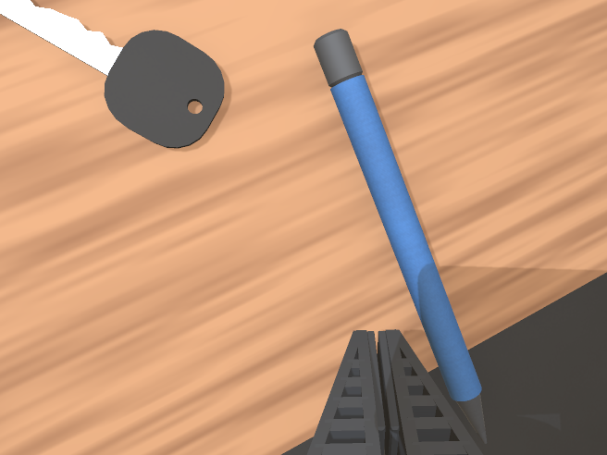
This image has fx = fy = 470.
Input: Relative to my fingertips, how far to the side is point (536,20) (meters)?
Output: 0.055 m to the right.
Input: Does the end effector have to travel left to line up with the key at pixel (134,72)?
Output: Yes.
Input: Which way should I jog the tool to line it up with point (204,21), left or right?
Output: Left.
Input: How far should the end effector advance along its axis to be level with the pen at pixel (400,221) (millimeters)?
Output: 28 mm.
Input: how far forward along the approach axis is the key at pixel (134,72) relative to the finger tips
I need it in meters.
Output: 0.038 m.
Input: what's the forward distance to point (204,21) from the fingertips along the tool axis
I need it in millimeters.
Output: 51 mm.
